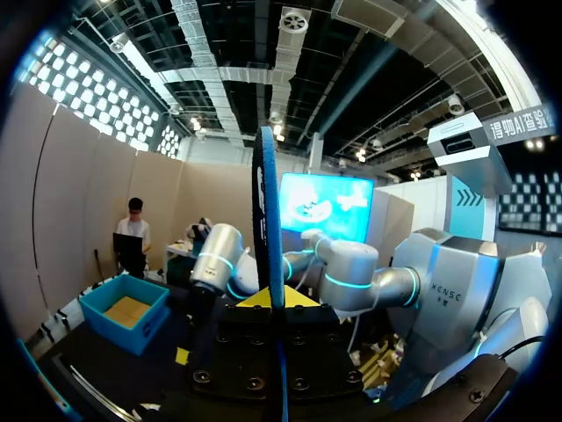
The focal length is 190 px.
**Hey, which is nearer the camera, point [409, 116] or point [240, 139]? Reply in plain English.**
Should be point [409, 116].

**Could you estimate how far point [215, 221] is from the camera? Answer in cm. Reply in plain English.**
Roughly 252 cm from the viewpoint.

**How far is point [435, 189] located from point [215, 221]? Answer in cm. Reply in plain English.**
346 cm or so.

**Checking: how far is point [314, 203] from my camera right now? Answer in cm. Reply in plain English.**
Close to 194 cm.

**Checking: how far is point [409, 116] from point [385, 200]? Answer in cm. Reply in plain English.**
Best guess: 374 cm.

